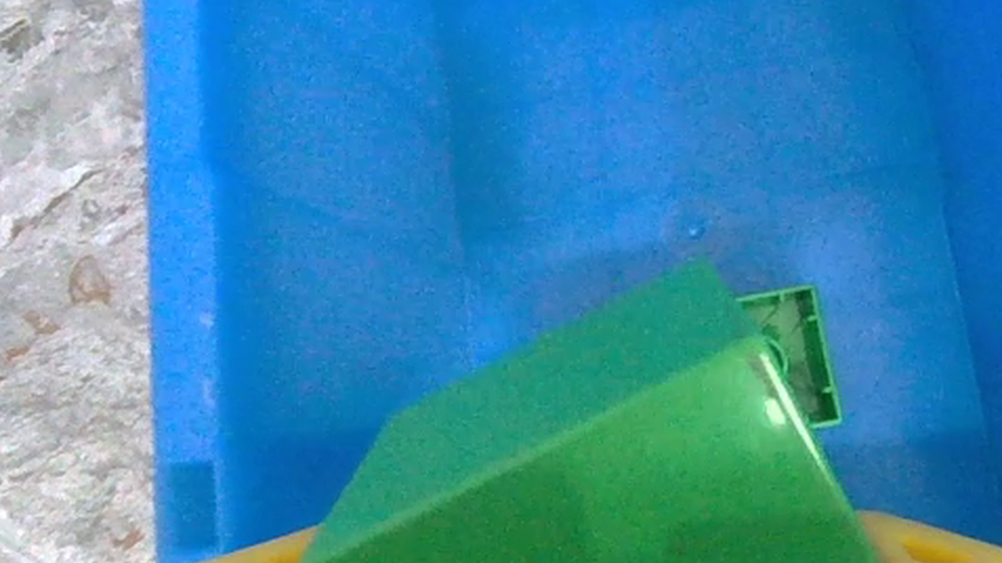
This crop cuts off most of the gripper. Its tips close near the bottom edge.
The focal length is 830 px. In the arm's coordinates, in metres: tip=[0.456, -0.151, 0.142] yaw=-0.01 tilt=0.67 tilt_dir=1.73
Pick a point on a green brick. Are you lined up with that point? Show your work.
Green brick: pixel (608, 545)
Going straight down, the gripper lands at: (607, 561)
Gap right in the picture ≈ 0.005 m
Gap up in the picture ≈ 0.006 m
Picture right, in the arm's axes = (cos(yaw), sin(yaw)) = (cos(-0.01), sin(-0.01)) = (1.000, -0.010)
Picture up, in the arm's axes = (-sin(yaw), cos(yaw)) = (0.010, 1.000)
Move = gap right × picture right + gap up × picture up = 0.005 × (1.000, -0.010) + 0.006 × (0.010, 1.000) = (0.005, 0.006) m
Target = tip + move = (0.456, -0.151) + (0.005, 0.006) = (0.461, -0.145) m
Length of the move = √(0.005² + 0.006²) = 0.008 m
Lined up (within 0.02 m)? 0.008 < 0.02, so yes
